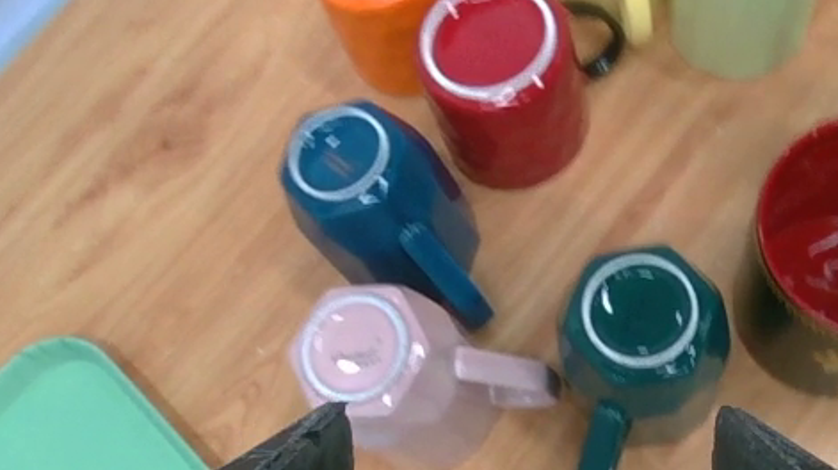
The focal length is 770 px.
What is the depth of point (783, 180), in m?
0.332
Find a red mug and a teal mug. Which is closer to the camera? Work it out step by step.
Red mug: at (499, 70), depth: about 38.4 cm
Teal mug: at (646, 333), depth: about 30.9 cm
Comparison: 30.9 < 38.4
Closer: teal mug
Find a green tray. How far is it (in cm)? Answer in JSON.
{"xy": [59, 449], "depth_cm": 45.2}
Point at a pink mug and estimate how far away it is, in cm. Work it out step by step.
Location: (383, 358)
Edge pixels: (379, 451), (453, 321)
Span in the image = sqrt((453 - 379)^2 + (451 - 321)^2) = 150 px
Actual span: about 6.6 cm
Depth = focal length * actual span / span in the image = 770 * 6.6 / 150 = 33.9 cm
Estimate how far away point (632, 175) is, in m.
0.451
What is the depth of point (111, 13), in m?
0.545
